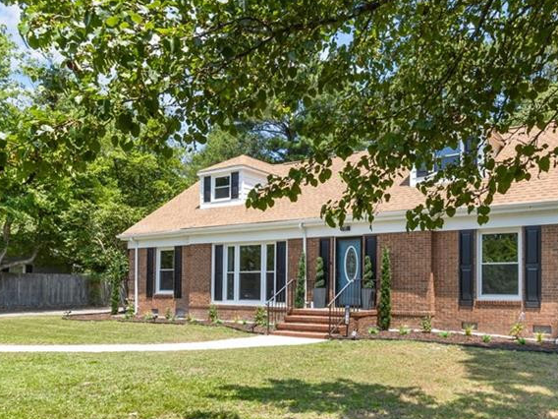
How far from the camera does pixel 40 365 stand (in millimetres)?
9004

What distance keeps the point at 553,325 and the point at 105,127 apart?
10655mm

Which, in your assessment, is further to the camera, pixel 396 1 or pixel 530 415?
pixel 530 415

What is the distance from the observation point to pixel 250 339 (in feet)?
41.4

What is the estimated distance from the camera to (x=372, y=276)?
1378 centimetres

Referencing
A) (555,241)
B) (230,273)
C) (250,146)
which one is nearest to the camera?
(555,241)

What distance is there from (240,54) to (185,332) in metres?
11.8

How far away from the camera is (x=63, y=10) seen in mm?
3779

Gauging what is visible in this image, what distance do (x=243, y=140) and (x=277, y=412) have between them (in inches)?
1031

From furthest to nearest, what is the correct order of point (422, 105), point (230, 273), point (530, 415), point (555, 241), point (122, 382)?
point (230, 273)
point (555, 241)
point (122, 382)
point (530, 415)
point (422, 105)

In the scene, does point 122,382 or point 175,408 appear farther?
point 122,382

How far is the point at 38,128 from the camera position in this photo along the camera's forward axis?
11.8ft

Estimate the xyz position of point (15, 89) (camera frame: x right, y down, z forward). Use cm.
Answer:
(-1138, -515, 2505)

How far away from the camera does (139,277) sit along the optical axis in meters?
20.3

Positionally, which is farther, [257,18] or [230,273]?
[230,273]

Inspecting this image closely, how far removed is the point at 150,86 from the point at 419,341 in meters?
9.17

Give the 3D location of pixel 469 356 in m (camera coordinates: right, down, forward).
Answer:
(3.54, 2.74, 9.06)

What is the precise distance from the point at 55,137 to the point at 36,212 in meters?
23.1

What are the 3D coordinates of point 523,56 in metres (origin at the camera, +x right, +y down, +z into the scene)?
(1.86, -1.16, 3.79)

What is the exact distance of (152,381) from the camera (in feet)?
25.0

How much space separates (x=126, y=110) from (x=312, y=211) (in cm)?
1268

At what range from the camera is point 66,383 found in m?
7.57

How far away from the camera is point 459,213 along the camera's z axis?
1229 cm
